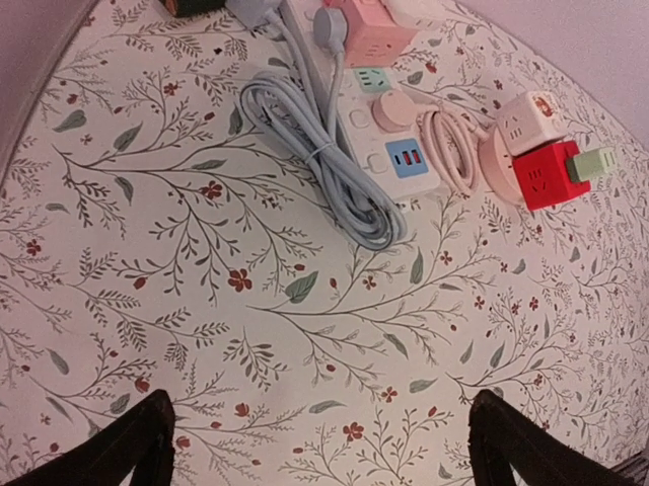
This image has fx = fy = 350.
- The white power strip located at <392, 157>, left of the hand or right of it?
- right
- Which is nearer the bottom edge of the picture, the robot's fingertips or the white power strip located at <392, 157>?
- the robot's fingertips
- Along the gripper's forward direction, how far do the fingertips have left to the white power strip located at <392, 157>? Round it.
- 0.22 metres
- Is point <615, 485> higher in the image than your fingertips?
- no
